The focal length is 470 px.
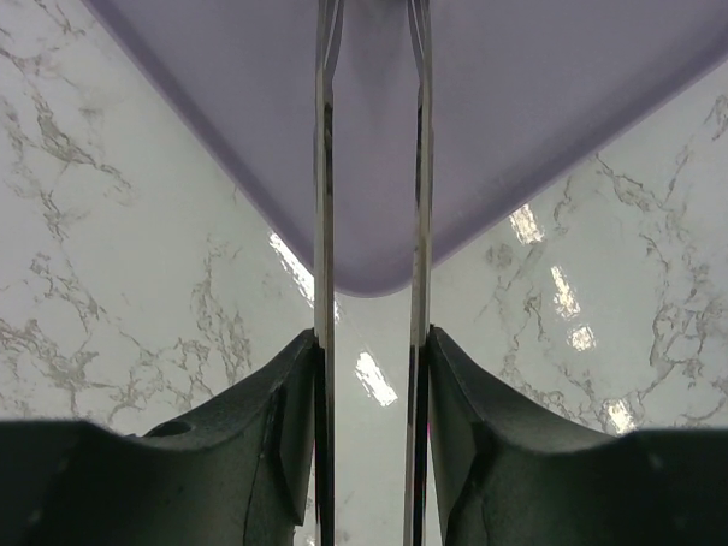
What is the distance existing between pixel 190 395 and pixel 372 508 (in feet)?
0.407

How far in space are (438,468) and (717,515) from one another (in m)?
0.090

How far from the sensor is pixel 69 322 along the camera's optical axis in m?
0.248

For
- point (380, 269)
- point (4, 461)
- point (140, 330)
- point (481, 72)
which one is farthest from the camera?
point (140, 330)

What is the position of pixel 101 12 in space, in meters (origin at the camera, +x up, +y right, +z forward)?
(0.109, -0.109, 0.200)

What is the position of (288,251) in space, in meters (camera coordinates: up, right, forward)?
(0.010, -0.037, 0.231)

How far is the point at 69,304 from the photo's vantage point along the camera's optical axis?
0.245 m

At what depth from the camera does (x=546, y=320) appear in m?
0.235

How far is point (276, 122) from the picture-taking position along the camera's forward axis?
21.1cm

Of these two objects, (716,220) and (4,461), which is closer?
(4,461)

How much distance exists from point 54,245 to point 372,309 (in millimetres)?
160

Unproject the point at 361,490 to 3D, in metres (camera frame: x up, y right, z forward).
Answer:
(-0.126, -0.001, 0.271)

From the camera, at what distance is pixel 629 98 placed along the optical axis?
0.201 meters

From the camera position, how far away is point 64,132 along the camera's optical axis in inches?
8.63

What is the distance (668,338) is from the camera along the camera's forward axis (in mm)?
235

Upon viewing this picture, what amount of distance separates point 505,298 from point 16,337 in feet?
0.841

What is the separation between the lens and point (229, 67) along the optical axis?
0.673 ft

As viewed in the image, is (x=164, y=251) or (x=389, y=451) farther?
(x=389, y=451)

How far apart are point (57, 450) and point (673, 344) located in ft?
0.894

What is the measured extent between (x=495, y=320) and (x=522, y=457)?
0.630ft

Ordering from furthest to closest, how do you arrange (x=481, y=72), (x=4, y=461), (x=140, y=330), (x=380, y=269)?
1. (x=140, y=330)
2. (x=380, y=269)
3. (x=481, y=72)
4. (x=4, y=461)

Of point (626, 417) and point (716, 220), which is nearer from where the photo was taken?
point (716, 220)

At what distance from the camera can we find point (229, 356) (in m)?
0.249
